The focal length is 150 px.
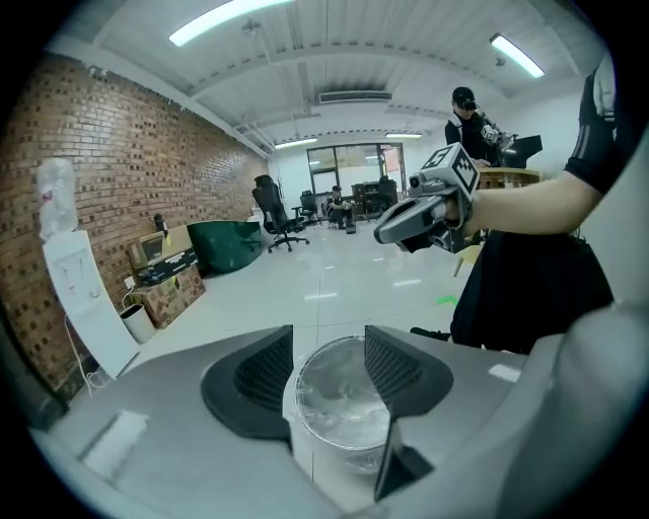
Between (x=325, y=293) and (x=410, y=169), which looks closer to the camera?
(x=325, y=293)

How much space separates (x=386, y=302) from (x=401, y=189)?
517.1 centimetres

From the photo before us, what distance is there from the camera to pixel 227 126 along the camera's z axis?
2.203 m

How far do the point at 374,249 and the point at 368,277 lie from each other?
2.251 feet

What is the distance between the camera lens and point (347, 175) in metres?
4.631

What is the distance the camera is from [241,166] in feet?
9.756

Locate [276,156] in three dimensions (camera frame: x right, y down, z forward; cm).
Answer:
(-162.6, -313.7, 433.4)

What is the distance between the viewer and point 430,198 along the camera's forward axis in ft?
0.604

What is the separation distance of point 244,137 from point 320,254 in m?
3.482

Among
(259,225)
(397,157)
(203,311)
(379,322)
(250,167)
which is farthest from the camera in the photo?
(397,157)

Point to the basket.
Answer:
[340, 405]

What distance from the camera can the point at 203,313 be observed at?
95.8 cm

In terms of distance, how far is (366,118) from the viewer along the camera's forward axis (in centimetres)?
311.0

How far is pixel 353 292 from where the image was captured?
1.039 metres

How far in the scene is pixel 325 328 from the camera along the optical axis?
754mm

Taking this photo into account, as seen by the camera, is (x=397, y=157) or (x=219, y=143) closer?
(x=219, y=143)

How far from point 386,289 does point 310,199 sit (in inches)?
168.76

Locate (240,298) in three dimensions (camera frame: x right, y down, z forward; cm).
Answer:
(-70.4, 37.1, 113.3)
